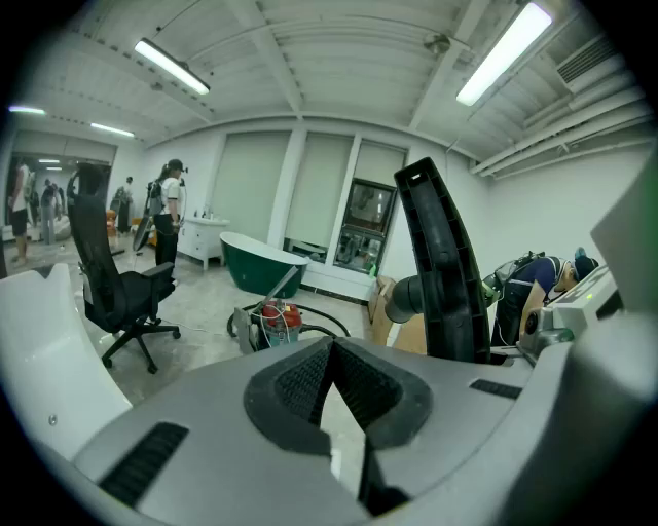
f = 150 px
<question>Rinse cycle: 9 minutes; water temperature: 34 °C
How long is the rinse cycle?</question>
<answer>The rinse cycle is 9 minutes.</answer>
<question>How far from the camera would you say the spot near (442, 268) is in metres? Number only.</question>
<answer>0.11</answer>
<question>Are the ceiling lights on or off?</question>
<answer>The ceiling lights are on.</answer>
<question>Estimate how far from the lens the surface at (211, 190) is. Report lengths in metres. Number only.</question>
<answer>2.43</answer>
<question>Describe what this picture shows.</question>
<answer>A wide fisheye view shows a white-walled room with a green bathtub, a black office chair, a red machine with a hose, and several people, with grey and black equipment up close.</answer>
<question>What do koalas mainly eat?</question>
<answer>Koalas mainly eat eucalyptus leaves.</answer>
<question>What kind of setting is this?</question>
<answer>A large indoor room with bathtubs</answer>
